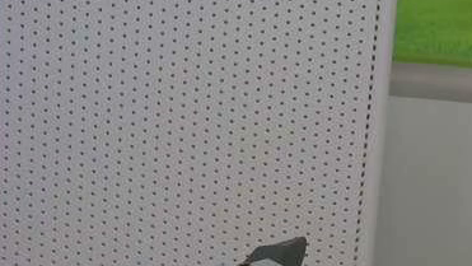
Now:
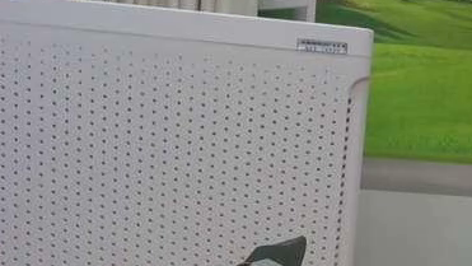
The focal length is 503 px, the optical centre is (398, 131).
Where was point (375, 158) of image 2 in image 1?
[404, 62]
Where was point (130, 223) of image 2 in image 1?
[153, 44]
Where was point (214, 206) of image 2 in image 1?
[242, 27]
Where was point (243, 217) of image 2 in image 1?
[273, 39]
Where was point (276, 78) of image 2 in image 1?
out of view
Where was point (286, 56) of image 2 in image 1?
out of view
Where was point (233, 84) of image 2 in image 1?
out of view
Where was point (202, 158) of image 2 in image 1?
out of view
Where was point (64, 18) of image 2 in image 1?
out of view
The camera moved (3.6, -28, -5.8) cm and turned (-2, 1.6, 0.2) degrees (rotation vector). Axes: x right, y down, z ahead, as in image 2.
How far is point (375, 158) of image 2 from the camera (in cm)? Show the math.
In image 1: (404, 62)
Lens distortion: small
Corrected for the turn = (404, 62) rotated by (2, -1.6, -0.2) degrees = (390, 44)
Disparity in y = 44 - 158 = -114 px
Pixels from centre = 44 - 131 = -87 px
Depth = (focal length * move down - pixels from centre * move ahead) / disparity = (503 * (-28) - (-87) * (-5.8)) / (-114) = (-14084 - 504.6) / (-114) = -14588.6 / (-114) = 128.0 cm
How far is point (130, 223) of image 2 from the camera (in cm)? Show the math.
In image 1: (153, 44)
Lens distortion: small
Corrected for the turn = (153, 44) rotated by (2, -1.6, -0.2) degrees = (133, 25)
Disparity in y = 25 - 223 = -198 px
Pixels from centre = 25 - 131 = -106 px
Depth = (focal length * move down - pixels from centre * move ahead) / disparity = (503 * (-28) - (-106) * (-5.8)) / (-198) = (-14084 - 614.8) / (-198) = -14698.8 / (-198) = 74.2 cm
